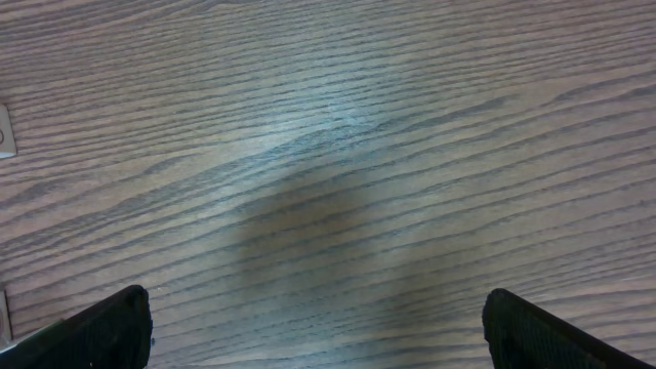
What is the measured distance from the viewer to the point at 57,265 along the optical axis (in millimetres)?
191

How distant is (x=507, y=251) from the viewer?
0.631 feet

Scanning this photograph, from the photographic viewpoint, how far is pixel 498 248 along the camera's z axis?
0.19m

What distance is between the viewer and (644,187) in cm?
19.2

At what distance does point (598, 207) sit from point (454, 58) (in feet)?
0.40

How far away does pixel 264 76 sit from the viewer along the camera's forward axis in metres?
0.19

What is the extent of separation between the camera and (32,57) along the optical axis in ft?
0.62

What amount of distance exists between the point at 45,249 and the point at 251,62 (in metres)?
0.16

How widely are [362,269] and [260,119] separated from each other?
0.10 metres

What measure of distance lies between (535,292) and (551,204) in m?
0.05

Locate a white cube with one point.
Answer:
(5, 131)

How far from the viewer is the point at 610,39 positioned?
191 millimetres

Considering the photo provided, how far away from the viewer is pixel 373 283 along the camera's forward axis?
0.19 meters

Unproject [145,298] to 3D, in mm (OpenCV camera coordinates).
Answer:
(-50, 32, 92)

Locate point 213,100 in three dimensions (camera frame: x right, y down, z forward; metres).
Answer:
(-0.064, -0.047, 0.190)
